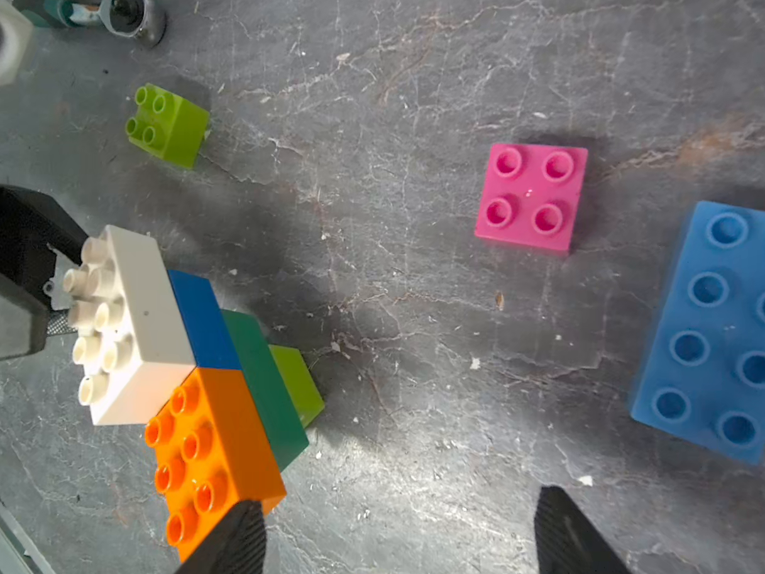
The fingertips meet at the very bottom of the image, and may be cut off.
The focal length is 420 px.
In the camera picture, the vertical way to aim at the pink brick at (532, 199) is up.
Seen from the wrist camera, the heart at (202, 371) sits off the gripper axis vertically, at 0.1 inches up.
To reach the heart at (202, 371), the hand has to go left.
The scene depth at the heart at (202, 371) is 5.6 inches.
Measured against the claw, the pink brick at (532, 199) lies right.
